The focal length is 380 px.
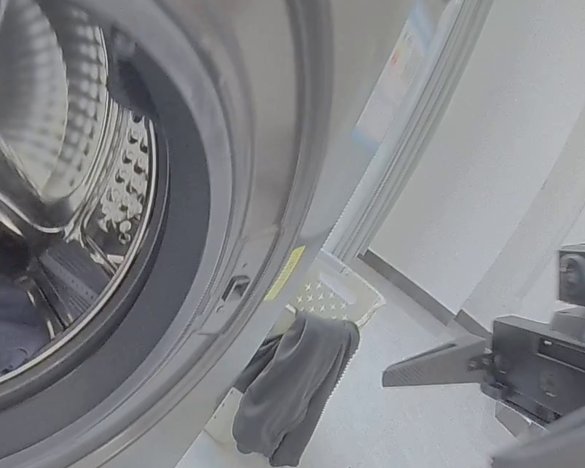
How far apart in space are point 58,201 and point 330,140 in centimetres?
37.7

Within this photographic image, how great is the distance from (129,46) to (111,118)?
1.148ft

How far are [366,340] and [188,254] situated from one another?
1.40 meters

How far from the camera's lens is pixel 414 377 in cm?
22.0

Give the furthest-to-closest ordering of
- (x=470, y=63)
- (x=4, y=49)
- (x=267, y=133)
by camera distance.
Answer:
(x=470, y=63) → (x=4, y=49) → (x=267, y=133)

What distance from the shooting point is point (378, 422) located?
108.0 centimetres

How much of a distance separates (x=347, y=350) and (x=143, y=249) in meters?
0.53

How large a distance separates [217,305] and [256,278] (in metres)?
0.04

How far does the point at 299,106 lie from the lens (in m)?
0.22

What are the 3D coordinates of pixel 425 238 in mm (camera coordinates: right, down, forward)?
(782, 15, 2311)

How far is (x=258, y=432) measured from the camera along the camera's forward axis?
1.824 ft

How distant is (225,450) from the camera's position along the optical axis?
68.3 centimetres

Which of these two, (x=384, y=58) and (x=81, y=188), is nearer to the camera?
(x=384, y=58)

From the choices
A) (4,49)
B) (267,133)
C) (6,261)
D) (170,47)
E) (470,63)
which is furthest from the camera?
(470,63)

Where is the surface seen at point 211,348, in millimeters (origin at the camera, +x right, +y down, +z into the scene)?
(-65, 96, 307)

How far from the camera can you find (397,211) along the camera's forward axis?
237.1cm

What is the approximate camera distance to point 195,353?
11.64 inches

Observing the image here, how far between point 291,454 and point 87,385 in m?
0.59

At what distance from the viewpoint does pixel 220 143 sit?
7.36 inches

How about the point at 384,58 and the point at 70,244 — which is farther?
the point at 70,244

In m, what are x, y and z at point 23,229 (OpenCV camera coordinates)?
(-0.341, -0.017, 0.409)

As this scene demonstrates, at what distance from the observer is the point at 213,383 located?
1.168ft

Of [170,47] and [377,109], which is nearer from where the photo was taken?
[170,47]
